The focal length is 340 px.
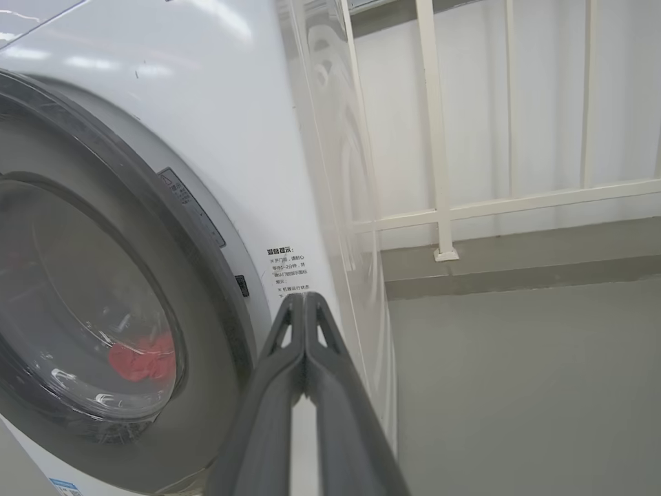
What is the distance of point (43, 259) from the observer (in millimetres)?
396

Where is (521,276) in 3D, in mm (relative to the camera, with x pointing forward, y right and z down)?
(1087, 570, 88)

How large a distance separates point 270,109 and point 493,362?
0.81m

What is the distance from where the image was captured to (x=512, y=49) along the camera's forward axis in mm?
1109

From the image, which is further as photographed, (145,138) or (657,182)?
(657,182)

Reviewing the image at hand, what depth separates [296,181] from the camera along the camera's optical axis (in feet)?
0.83

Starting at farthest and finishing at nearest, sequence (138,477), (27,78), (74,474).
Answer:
1. (74,474)
2. (138,477)
3. (27,78)

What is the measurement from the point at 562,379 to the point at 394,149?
2.780ft

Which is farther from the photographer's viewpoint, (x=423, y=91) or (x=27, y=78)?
(x=423, y=91)

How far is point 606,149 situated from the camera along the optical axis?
1153 mm

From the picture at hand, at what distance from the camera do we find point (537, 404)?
69.2 cm

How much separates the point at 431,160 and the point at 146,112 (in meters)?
1.10

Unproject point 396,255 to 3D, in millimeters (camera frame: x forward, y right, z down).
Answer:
(1317, 240, 31)

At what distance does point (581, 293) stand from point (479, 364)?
43.1 cm

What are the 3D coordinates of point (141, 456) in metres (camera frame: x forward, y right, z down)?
(0.360, -0.227, 0.250)

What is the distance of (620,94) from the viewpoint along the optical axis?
1100 mm

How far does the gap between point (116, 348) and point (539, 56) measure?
4.444 ft

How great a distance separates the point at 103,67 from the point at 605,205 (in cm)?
147.5

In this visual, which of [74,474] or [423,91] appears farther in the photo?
[423,91]

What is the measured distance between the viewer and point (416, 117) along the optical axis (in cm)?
120.1

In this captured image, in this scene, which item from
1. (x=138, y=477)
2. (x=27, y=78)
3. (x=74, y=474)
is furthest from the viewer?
(x=74, y=474)

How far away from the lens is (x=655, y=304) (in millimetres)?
912

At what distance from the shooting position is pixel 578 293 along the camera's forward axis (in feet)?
3.37
